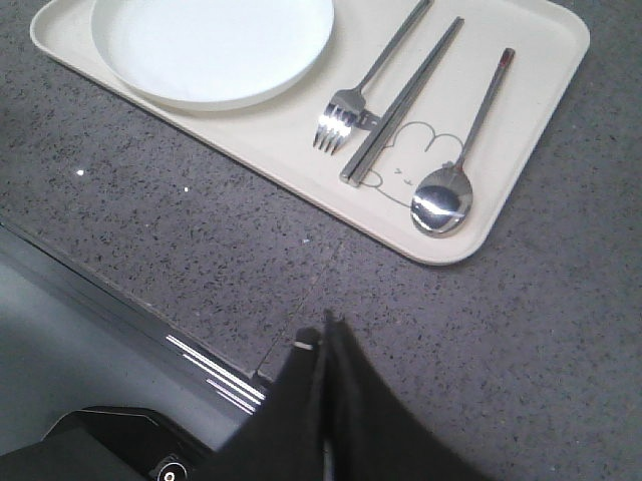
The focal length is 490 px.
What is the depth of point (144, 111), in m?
0.362
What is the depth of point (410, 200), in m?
0.332
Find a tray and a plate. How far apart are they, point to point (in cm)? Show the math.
Tray: at (268, 135), depth: about 35.2 cm
Plate: at (193, 54), depth: about 38.3 cm
Gap across the image: about 9.1 cm
Depth gap = 38.3 - 35.2 = 3.1 cm
Straight-line distance = sqrt(gap across the image^2 + depth gap^2) = sqrt(9.1^2 + 3.1^2) = 9.6 cm
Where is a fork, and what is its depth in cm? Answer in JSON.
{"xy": [346, 112], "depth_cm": 35.6}
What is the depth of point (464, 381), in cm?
27.8
